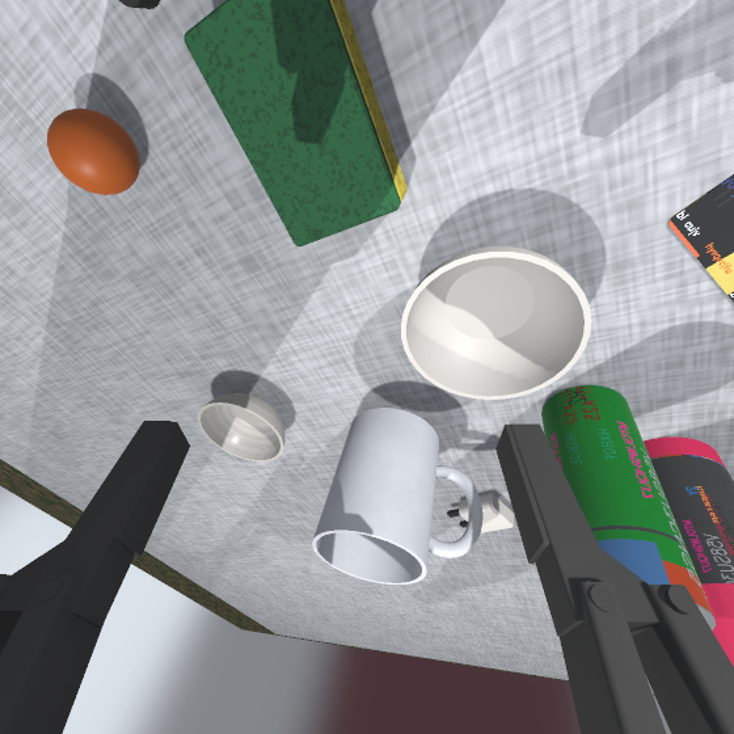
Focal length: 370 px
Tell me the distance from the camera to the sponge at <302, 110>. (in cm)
Approx. 15.5 cm.
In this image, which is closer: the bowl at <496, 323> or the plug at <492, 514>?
The bowl.
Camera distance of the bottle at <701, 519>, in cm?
Approx. 21.8 cm.
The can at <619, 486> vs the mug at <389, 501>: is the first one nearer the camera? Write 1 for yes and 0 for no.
1
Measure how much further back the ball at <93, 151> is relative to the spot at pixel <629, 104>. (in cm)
Approx. 2.9 cm.
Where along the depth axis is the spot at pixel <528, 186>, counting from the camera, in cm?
Approx. 18.0 cm.
